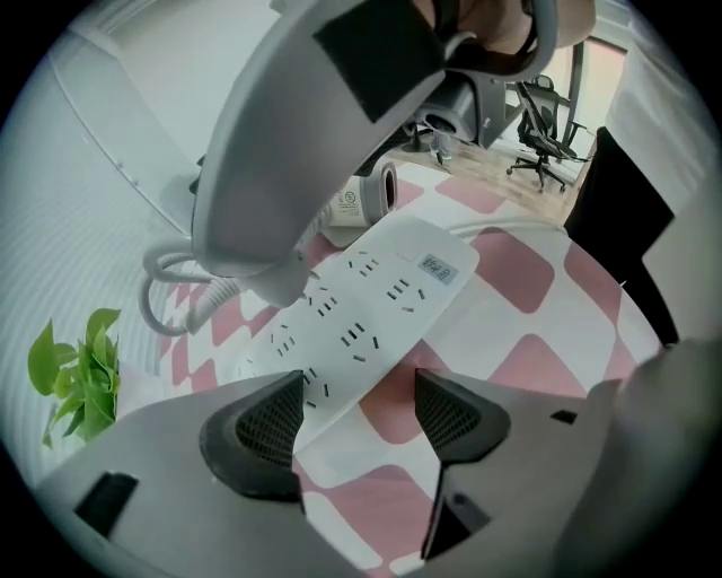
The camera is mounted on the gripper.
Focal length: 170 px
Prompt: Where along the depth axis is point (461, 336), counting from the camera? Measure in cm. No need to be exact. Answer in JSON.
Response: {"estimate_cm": 11}

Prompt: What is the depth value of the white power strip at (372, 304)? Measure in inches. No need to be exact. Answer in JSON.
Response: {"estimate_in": 4}

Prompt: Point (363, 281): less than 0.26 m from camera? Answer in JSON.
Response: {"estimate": true}

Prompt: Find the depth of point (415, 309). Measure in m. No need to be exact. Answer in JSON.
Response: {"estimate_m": 0.10}

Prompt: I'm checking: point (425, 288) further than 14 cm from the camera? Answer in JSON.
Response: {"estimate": false}

